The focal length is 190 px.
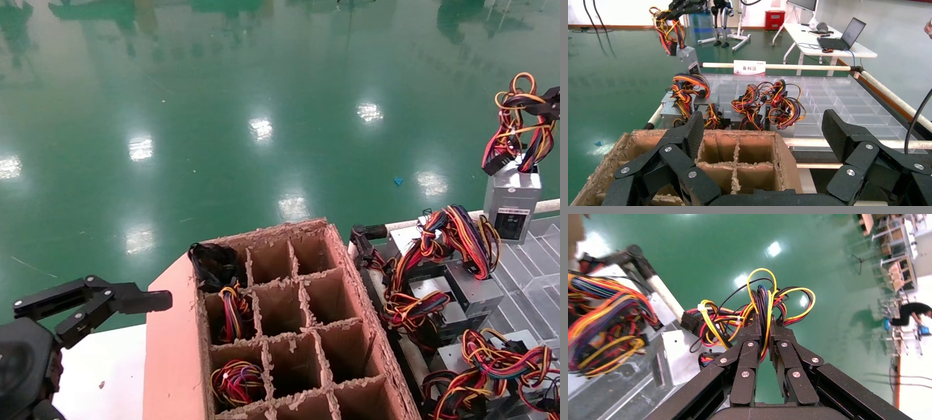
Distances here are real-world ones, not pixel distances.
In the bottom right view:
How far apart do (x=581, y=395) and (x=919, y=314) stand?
7524mm

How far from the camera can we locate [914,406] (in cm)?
486.2

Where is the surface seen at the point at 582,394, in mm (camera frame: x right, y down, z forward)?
(-347, 156, 382)

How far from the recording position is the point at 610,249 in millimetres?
556

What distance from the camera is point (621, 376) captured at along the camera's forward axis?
0.432 metres

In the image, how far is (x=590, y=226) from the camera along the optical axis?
0.543 metres

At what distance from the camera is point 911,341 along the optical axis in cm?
584.5

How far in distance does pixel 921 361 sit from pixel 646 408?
7.277 metres

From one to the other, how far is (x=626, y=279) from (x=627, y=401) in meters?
0.290

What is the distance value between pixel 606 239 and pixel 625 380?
0.422 meters

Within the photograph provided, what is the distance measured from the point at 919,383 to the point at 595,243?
713.3 cm

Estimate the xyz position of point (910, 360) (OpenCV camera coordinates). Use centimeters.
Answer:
(484.3, 127.0, 564.4)

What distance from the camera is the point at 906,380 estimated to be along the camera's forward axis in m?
5.359

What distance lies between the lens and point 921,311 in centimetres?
550.7

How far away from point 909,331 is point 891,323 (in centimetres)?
55.1

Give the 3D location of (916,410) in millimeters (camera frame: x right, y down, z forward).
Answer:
(4259, 2367, 4785)

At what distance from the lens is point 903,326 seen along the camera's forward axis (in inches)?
230.25

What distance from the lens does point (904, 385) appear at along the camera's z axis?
5.305 meters
